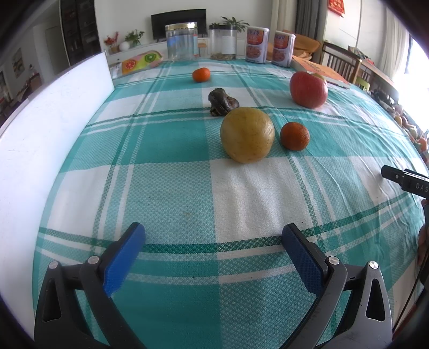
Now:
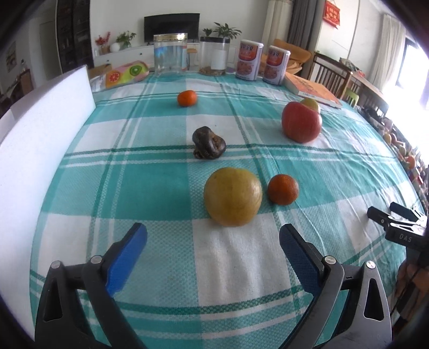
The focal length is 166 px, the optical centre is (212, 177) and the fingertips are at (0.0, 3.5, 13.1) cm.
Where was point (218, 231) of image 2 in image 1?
[236, 169]
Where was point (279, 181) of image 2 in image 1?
[291, 126]
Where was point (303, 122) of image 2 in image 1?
[309, 87]
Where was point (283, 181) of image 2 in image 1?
[294, 126]
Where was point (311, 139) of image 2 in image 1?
[319, 105]
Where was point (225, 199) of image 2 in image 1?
[240, 128]
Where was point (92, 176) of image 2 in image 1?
[114, 136]
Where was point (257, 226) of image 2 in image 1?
[273, 167]
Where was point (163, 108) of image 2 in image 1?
[179, 84]
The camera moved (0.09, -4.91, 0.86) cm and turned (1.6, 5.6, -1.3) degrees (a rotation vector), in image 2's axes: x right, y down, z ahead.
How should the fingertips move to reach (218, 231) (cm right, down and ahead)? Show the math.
Match in image 1: (236, 169)
Lens distortion: small
Without the rotation = (236, 169) rotated by (-1.6, -5.6, 1.3) degrees = (220, 174)
Disparity in y = 174 - 231 = -57 px
Pixels from centre = 174 - 177 = -3 px
Depth = (focal length * move down - pixels from centre * move ahead) / disparity = (166 * (-4.91) - (-3) * 0.86) / (-57) = (-815.06 - (-2.58)) / (-57) = -812.48 / (-57) = 14.3 cm
Right of the camera: about 0.6 cm
Down from the camera: about 4.8 cm
Offset = (right, down, depth) - fingertips = (0.6, 4.8, 14.3) - (0.0, 3.5, 13.1) = (0.6, 1.3, 1.2) cm
If I closed now, would that point be between the fingertips? maybe
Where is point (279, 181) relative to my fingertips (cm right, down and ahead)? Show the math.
Match in image 1: (291, 126)
Lens distortion: too large to triangulate
Depth by eye: about 14.7 cm
Right of the camera: about 6.3 cm
Down from the camera: about 0.3 cm
Offset = (right, down, depth) - fingertips = (6.3, 0.3, 14.7) - (0.0, 3.5, 13.1) = (6.3, -3.2, 1.6) cm
If I closed now, would that point be between the fingertips? no
